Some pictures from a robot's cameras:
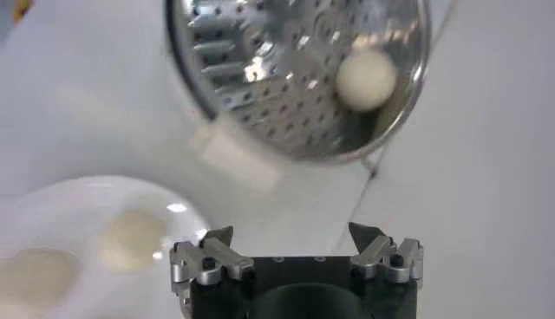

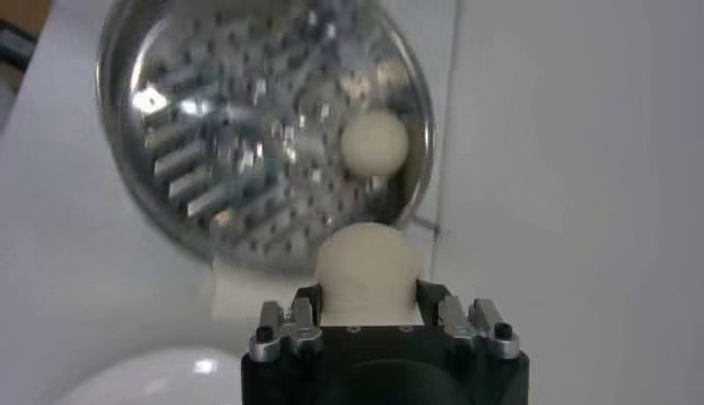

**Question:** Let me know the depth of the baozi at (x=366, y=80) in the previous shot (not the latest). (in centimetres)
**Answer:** Approx. 35.6 centimeters

